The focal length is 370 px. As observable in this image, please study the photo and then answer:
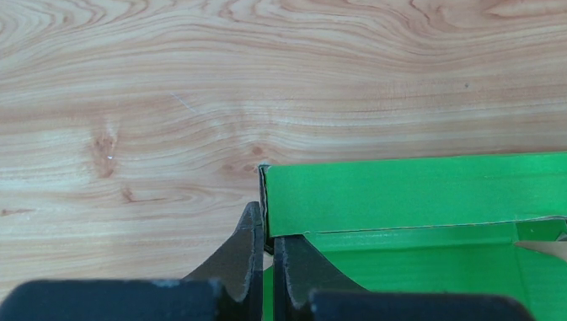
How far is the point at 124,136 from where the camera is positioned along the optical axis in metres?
0.213

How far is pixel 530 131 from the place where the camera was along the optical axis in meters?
0.198

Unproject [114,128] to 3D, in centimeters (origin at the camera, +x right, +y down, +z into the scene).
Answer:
(-10.2, -1.9, 21.5)

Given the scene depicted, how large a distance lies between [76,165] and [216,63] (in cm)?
10.3

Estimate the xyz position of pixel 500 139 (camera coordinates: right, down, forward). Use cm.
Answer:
(11.7, -1.1, 19.8)

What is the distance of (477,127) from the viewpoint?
201 millimetres

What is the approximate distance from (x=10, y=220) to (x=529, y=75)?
1.010ft

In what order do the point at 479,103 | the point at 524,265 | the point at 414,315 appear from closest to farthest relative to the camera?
1. the point at 414,315
2. the point at 524,265
3. the point at 479,103

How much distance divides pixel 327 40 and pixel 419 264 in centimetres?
13.5

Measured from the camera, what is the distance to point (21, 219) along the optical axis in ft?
0.674

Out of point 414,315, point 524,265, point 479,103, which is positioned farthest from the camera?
point 479,103

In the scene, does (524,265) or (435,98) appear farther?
(435,98)

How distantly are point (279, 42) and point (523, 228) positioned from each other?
166 mm

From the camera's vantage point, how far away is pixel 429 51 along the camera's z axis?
213mm

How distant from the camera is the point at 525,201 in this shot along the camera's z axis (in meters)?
0.107

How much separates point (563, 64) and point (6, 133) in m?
0.330

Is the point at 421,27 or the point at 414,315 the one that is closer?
the point at 414,315

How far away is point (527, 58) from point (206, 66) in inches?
7.26

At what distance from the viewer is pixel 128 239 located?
199mm

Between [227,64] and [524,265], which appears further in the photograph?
[227,64]

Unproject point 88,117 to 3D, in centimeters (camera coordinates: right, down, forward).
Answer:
(-11.9, -2.6, 21.8)

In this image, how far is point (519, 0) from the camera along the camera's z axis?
217mm

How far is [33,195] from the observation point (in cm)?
20.8
